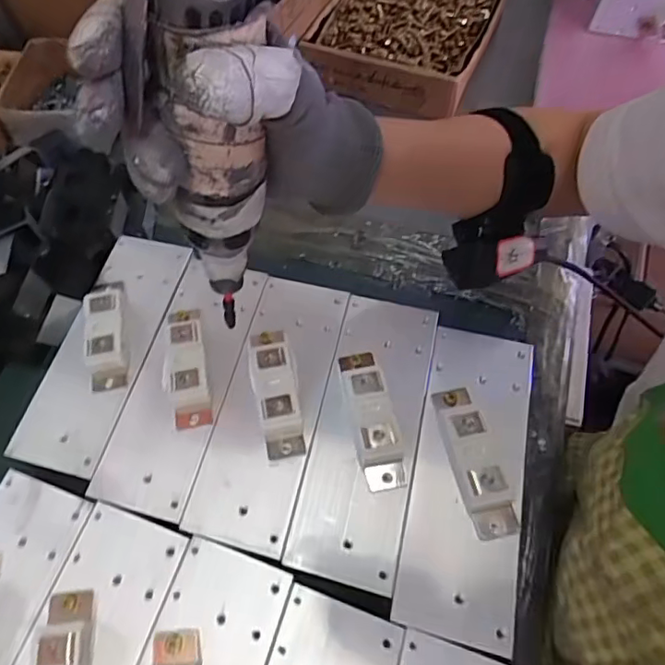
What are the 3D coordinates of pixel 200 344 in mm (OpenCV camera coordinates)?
(-92, 8, 381)

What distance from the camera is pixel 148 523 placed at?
342 millimetres

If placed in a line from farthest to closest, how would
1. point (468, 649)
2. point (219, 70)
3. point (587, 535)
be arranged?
1. point (468, 649)
2. point (587, 535)
3. point (219, 70)

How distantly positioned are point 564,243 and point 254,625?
0.379 m

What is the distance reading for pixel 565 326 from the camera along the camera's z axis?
45.5cm

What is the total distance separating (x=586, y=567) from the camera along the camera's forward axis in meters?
0.297

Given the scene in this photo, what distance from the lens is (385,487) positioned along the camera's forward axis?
35.3 cm

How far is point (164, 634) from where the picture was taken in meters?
0.317

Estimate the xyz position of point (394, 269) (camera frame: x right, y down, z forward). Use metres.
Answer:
(0.052, -0.055, 0.478)

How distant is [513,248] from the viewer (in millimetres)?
362

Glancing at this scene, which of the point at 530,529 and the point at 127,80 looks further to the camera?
the point at 530,529

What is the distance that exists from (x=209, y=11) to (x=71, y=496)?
303 millimetres

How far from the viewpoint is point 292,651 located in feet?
1.036

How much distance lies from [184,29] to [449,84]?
0.413m

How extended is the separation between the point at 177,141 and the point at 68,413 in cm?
24.7

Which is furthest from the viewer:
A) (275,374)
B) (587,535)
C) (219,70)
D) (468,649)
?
(275,374)

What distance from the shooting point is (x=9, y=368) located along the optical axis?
43.6cm

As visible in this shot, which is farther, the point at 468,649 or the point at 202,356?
the point at 202,356

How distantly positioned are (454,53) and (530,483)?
41.2 cm

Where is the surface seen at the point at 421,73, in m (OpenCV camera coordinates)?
(0.086, -0.251, 0.524)

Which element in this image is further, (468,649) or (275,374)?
(275,374)

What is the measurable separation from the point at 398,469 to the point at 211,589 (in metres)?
0.131

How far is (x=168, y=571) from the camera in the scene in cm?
33.2
